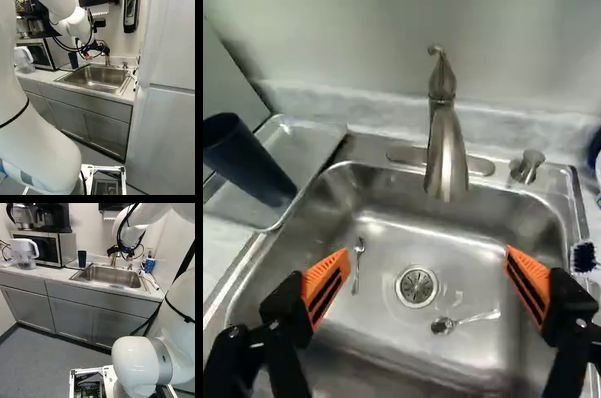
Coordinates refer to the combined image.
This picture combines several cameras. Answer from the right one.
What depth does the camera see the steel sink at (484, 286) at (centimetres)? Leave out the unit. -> 50.1
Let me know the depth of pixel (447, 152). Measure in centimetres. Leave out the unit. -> 21.1
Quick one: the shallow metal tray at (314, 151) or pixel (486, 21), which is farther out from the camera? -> shallow metal tray at (314, 151)
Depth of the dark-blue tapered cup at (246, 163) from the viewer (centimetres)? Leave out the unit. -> 35.1
